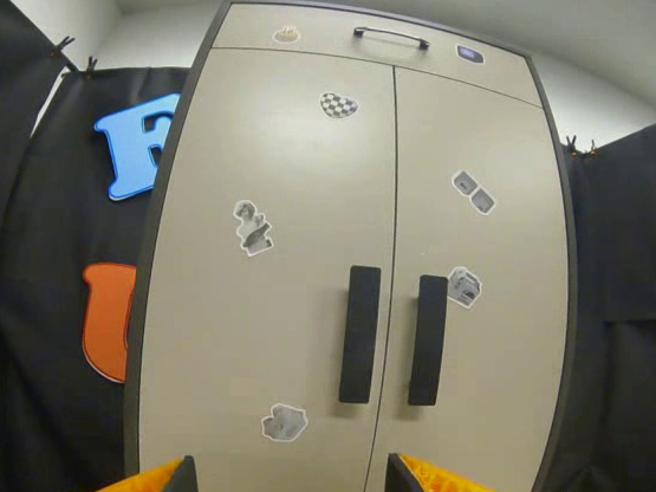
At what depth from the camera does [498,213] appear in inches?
16.44

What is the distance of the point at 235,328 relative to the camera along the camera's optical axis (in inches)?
13.66

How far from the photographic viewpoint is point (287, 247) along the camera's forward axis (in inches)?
14.62

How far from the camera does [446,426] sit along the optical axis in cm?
35.3

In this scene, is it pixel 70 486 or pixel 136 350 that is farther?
pixel 70 486

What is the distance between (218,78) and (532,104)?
0.44 m

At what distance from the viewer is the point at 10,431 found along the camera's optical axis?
1.833 ft

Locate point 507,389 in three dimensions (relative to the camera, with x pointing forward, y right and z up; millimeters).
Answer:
(371, 211, -179)

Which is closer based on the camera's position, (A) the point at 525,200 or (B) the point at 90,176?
(A) the point at 525,200

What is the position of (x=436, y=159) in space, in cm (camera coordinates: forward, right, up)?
(42.1, 12.7, 11.8)

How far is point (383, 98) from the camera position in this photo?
17.11 inches

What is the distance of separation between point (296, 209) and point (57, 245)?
0.69m

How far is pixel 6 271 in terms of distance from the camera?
649 mm

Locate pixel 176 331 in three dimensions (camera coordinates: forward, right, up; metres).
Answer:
(0.339, -0.148, -0.092)

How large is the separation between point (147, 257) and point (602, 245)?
3.776 ft

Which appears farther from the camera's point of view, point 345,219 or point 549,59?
point 549,59

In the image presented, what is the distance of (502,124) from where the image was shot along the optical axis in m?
0.46

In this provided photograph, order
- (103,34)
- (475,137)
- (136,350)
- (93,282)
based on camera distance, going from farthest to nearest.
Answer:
(103,34) → (93,282) → (475,137) → (136,350)

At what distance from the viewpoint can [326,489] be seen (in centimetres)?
31.7

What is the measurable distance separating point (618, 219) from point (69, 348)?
5.158ft

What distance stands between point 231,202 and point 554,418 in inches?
18.95

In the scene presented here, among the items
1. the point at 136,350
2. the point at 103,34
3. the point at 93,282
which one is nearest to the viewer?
the point at 136,350

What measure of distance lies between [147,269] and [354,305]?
21.0cm
